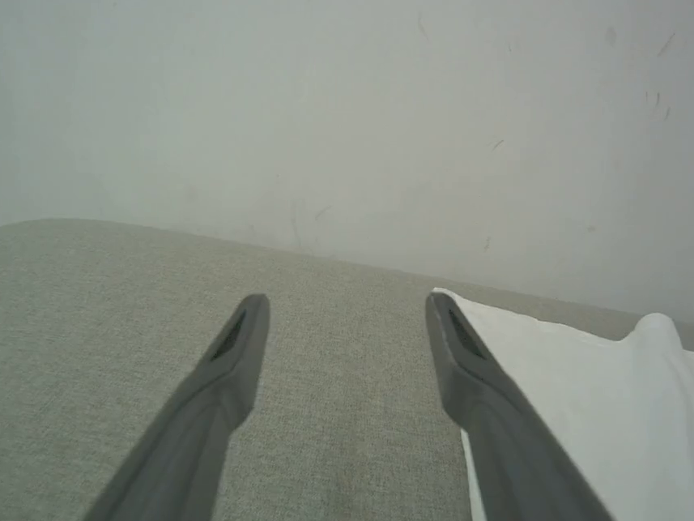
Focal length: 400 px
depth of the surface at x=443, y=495 around 7.5 in
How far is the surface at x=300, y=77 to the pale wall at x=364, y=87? around 3.0 in
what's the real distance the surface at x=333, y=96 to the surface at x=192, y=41 around 7.0 in
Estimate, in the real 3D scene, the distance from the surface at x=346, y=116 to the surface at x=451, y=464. around 15.9 in
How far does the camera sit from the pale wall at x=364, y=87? around 18.4 in
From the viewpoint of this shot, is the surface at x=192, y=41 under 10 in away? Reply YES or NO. NO
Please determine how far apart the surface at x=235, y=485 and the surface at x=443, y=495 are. around 3.9 in
